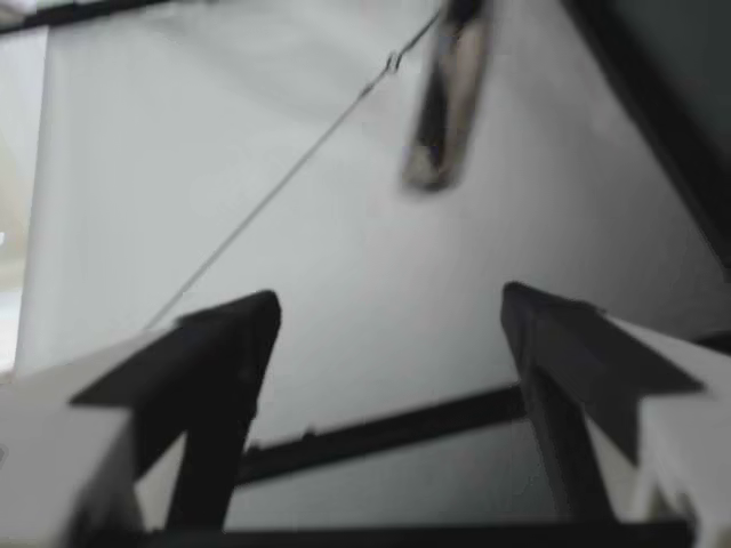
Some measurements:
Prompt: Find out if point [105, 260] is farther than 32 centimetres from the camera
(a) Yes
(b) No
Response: (a)

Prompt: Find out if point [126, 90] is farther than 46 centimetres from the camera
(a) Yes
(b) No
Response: (a)

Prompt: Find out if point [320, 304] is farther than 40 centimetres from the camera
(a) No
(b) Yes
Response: (b)

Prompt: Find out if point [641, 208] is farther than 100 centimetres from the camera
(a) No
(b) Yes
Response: (a)

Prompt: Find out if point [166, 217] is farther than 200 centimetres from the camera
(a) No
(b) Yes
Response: (a)

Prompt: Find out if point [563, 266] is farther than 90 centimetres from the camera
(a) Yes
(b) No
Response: (b)

